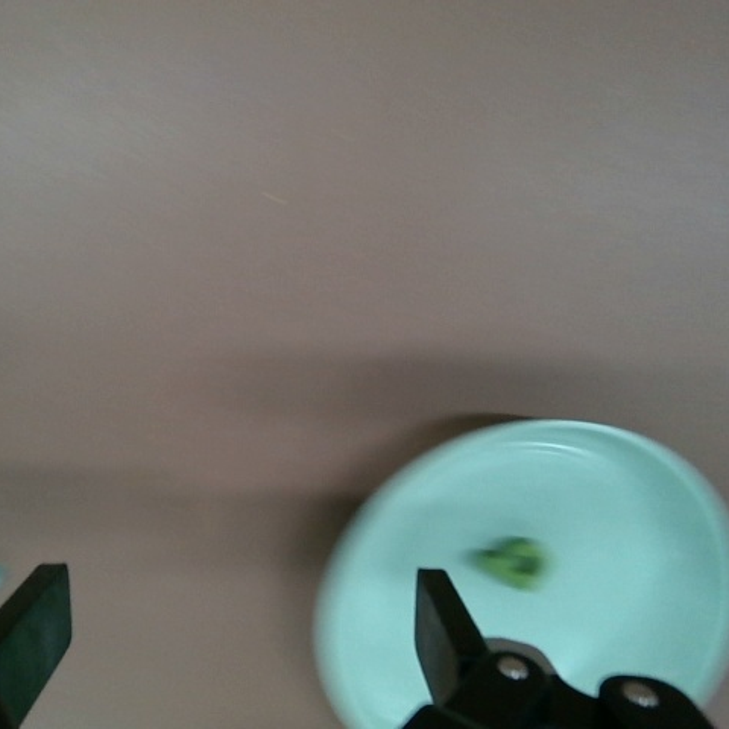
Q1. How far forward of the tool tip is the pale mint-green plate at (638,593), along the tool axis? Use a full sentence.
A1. For the fingertips to be even with the pale mint-green plate at (638,593), the arm must advance 5.0 inches.

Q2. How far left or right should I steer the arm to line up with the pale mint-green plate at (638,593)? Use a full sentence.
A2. Relative to the jaws, the side-to-side position of the pale mint-green plate at (638,593) is 7.6 inches to the right.

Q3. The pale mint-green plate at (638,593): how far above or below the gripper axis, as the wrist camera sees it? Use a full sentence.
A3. Viewed through the wrist-mounted camera, the pale mint-green plate at (638,593) is displaced vertically from the gripper's boresight by 2.8 inches down.

